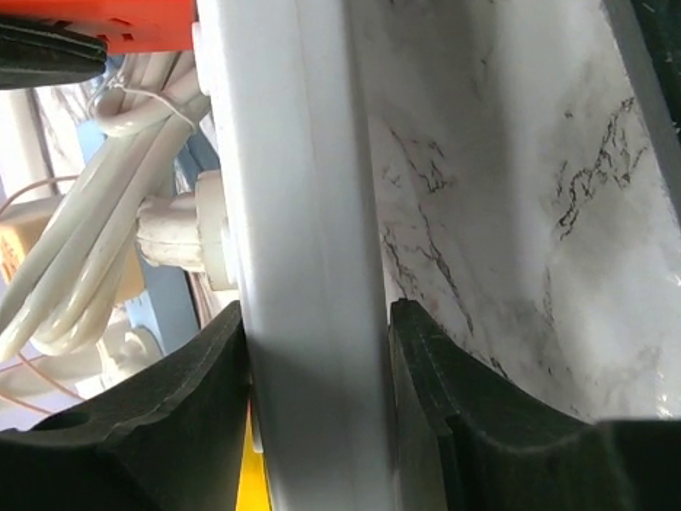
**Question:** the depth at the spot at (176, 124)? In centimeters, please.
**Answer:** I'd estimate 18 centimeters.

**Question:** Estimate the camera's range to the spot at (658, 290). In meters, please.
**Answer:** It's roughly 0.15 meters from the lens.

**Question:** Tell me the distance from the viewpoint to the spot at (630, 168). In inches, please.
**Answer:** 6 inches from the camera.

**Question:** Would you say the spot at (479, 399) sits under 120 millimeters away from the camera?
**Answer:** Yes

